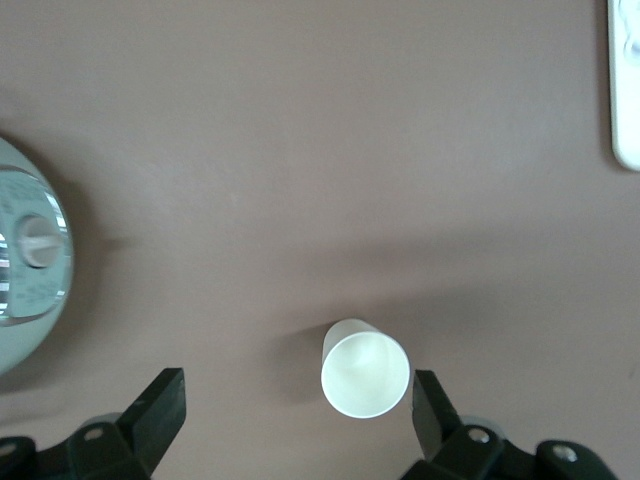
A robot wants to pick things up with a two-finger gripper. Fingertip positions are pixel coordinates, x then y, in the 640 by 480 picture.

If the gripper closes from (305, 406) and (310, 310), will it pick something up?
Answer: No

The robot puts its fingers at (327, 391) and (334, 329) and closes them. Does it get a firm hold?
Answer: No

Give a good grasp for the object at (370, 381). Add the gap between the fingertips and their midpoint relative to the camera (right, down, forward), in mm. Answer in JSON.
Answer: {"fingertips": [[314, 380], [396, 334]], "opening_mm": 90, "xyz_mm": [31, 107, 368]}

